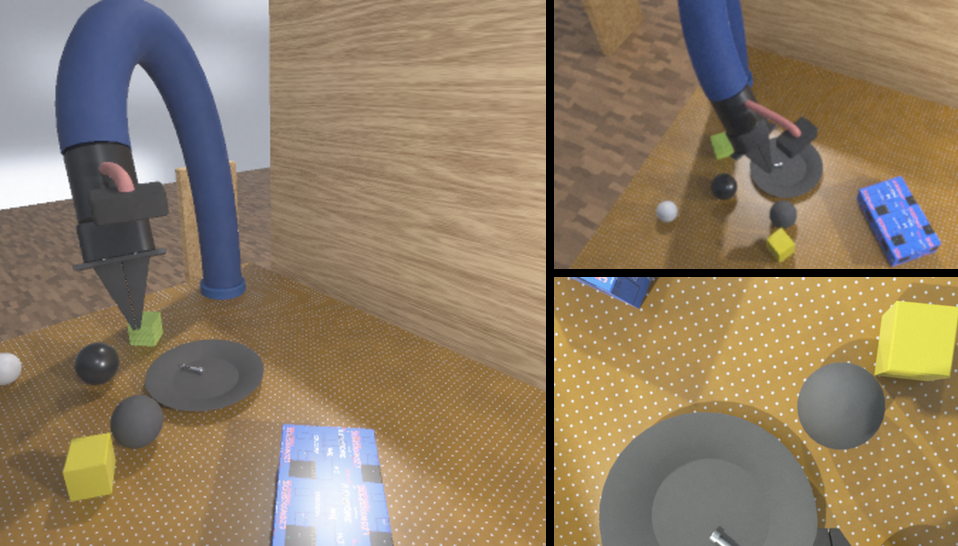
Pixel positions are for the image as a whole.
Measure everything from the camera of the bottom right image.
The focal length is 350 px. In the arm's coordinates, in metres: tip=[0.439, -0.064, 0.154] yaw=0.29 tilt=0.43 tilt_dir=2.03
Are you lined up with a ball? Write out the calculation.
Ball: at (840, 406)
Where the gripper would land: (816, 474)
Error right in the picture ≈ 0.012 m
Error up in the picture ≈ 0.053 m
Picture right, in the arm's axes = (cos(yaw), sin(yaw)) = (cos(0.29), sin(0.29)) = (0.958, 0.286)
Picture up, in the arm's axes = (-sin(yaw), cos(yaw)) = (-0.286, 0.958)
Move = error right × picture right + error up × picture up = 0.012 × (0.958, 0.286) + 0.053 × (-0.286, 0.958) = (-0.004, 0.054) m
Goal = tip + move = (0.439, -0.064) + (-0.004, 0.054) = (0.435, -0.010) m
Distance to move = √((-0.004)² + 0.054²) = 0.054 m
Lined up (within 0.02 m)? 0.054 ≥ 0.02, so no
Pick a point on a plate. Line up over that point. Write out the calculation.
Plate: at (706, 494)
Where the gripper would land: (816, 474)
Error right in the picture ≈ -0.082 m
Error up in the picture ≈ -0.015 m
Picture right, in the arm's axes = (cos(yaw), sin(yaw)) = (cos(0.29), sin(0.29)) = (0.958, 0.286)
Picture up, in the arm's axes = (-sin(yaw), cos(yaw)) = (-0.286, 0.958)
Move = error right × picture right + error up × picture up = -0.082 × (0.958, 0.286) + (-0.015) × (-0.286, 0.958) = (-0.074, -0.038) m
Goal = tip + move = (0.439, -0.064) + (-0.074, -0.038) = (0.365, -0.102) m
Distance to move = √((-0.074)² + (-0.038)²) = 0.083 m
Already lined up (within 0.02 m)? 0.083 ≥ 0.02, so no
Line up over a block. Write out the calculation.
Block: at (917, 342)
Where the gripper would land: (816, 474)
Error right in the picture ≈ 0.058 m
Error up in the picture ≈ 0.091 m
Picture right, in the arm's axes = (cos(yaw), sin(yaw)) = (cos(0.29), sin(0.29)) = (0.958, 0.286)
Picture up, in the arm's axes = (-sin(yaw), cos(yaw)) = (-0.286, 0.958)
Move = error right × picture right + error up × picture up = 0.058 × (0.958, 0.286) + 0.091 × (-0.286, 0.958) = (0.030, 0.104) m
Goal = tip + move = (0.439, -0.064) + (0.030, 0.104) = (0.469, 0.040) m
Distance to move = √(0.030² + 0.104²) = 0.108 m
Already lined up (within 0.02 m)? 0.108 ≥ 0.02, so no
